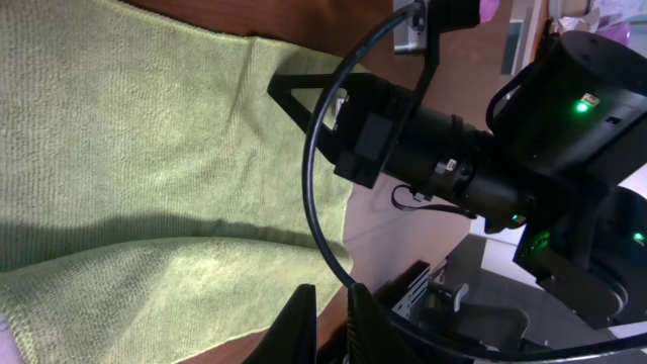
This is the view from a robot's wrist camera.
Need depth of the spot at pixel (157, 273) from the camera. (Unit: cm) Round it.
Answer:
21
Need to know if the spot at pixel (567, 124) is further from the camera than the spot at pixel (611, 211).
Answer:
no
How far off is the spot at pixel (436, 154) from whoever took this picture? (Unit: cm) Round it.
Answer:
21
